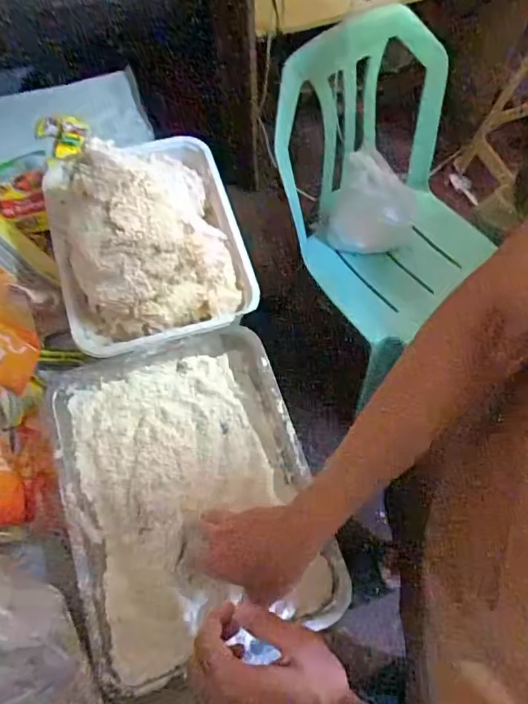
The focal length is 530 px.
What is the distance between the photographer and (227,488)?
61.2 centimetres

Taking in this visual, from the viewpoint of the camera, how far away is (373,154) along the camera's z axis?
1.058m

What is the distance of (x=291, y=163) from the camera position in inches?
44.50

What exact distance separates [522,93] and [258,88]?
75.3 cm

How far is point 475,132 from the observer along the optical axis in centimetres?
160.7

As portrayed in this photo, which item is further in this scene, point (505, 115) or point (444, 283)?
point (505, 115)

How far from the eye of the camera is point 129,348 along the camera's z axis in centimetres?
63.2

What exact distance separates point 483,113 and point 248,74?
0.696 metres

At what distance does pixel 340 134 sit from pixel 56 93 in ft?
1.862

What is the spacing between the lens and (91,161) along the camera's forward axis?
22.66 inches

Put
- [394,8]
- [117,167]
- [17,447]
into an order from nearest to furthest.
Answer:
[117,167] → [17,447] → [394,8]

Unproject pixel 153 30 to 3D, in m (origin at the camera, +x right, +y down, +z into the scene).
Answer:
(-0.261, -0.761, 1.255)

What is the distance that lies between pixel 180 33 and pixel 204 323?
0.955 meters

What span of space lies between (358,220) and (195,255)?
0.565 metres

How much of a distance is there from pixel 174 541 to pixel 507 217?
0.947 meters

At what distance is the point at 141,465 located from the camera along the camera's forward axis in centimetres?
61.0

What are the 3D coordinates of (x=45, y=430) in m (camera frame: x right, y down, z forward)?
(-0.262, 0.094, 0.637)

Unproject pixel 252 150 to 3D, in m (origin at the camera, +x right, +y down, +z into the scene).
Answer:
(-0.036, -0.649, 1.704)

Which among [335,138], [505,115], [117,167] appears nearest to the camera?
[117,167]

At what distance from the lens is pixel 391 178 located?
1027 millimetres

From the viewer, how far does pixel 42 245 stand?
73.5cm

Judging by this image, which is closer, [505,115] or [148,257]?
[148,257]

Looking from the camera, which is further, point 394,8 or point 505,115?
point 505,115
